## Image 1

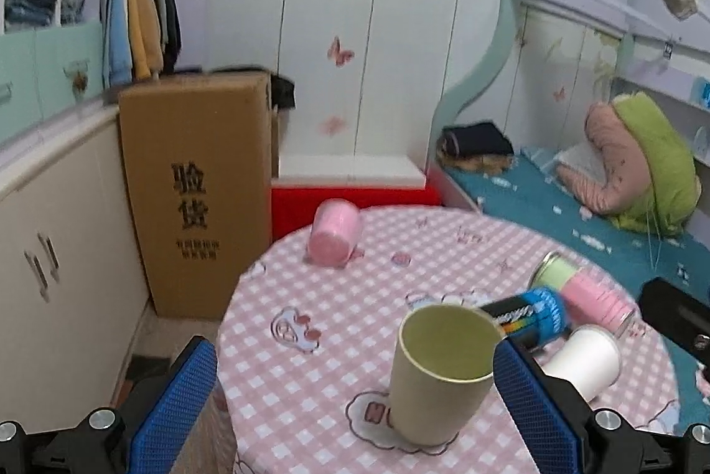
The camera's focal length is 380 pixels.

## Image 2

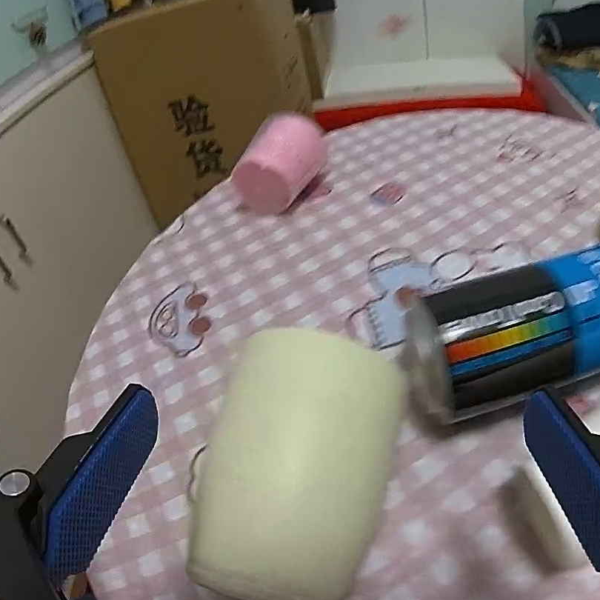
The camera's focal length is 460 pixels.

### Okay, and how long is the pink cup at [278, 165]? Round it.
9 centimetres

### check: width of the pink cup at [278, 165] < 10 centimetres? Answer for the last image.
Yep

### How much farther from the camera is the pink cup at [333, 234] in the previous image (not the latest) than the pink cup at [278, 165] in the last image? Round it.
12 centimetres

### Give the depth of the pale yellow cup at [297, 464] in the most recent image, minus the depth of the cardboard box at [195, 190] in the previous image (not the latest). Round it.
-94 centimetres

